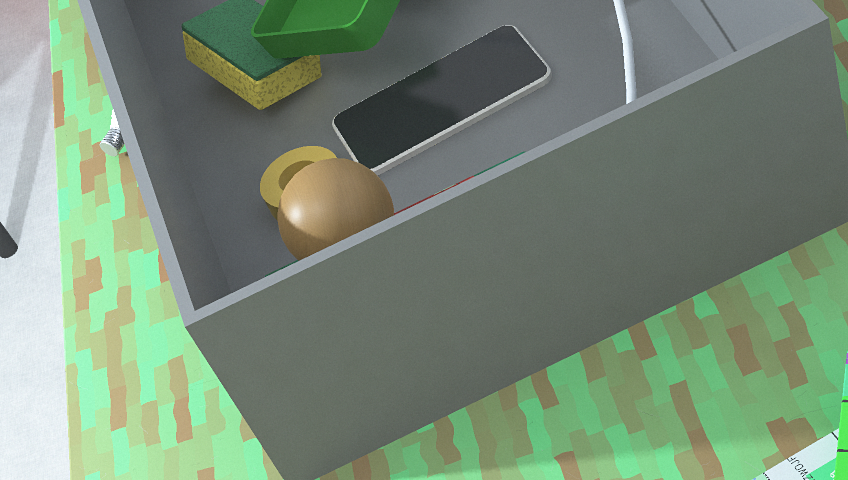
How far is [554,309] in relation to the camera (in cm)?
100.8

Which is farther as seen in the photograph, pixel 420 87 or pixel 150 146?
pixel 420 87

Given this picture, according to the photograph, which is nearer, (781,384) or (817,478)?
(817,478)

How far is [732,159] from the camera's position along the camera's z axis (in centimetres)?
97.5

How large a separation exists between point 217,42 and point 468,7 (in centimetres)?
19.8

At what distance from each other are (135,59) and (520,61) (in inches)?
11.94

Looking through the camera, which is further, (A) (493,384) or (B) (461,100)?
(B) (461,100)

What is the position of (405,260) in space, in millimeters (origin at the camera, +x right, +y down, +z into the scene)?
(-11, 12, 939)

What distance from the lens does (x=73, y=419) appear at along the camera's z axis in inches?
44.59

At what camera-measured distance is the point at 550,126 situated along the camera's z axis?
1179 mm

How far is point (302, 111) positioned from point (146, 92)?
0.12 m

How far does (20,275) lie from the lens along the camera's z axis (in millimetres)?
2256

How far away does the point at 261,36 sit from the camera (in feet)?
4.03

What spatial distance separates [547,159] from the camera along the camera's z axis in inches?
36.42

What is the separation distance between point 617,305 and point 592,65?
0.25 m

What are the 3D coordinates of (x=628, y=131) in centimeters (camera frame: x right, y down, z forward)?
(11.6, -6.1, 93.2)

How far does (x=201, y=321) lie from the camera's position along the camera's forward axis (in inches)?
36.13

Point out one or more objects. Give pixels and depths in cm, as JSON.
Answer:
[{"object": "sponge", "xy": [243, 55], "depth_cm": 125.7}]
